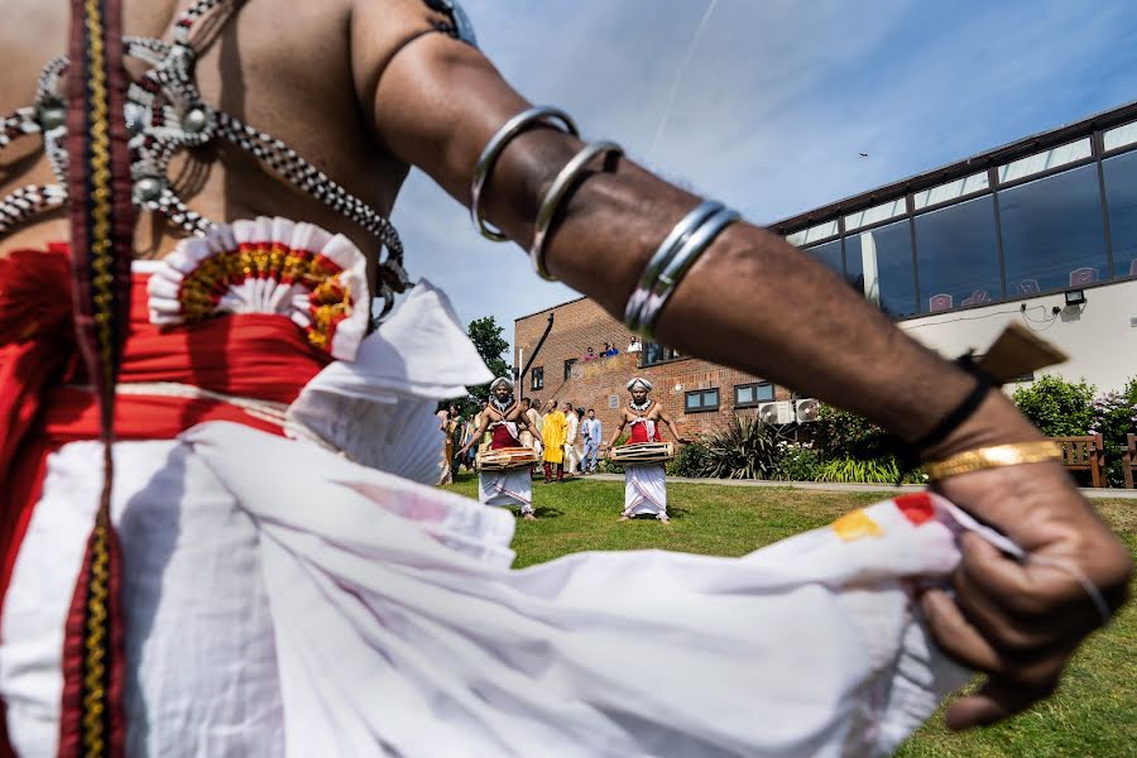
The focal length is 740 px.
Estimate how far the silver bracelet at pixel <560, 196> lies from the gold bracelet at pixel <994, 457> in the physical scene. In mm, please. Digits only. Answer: 261
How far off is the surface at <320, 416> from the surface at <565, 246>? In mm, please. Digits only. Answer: 170
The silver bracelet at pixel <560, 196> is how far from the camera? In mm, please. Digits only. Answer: 385
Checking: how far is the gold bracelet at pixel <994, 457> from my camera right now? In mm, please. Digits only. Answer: 376
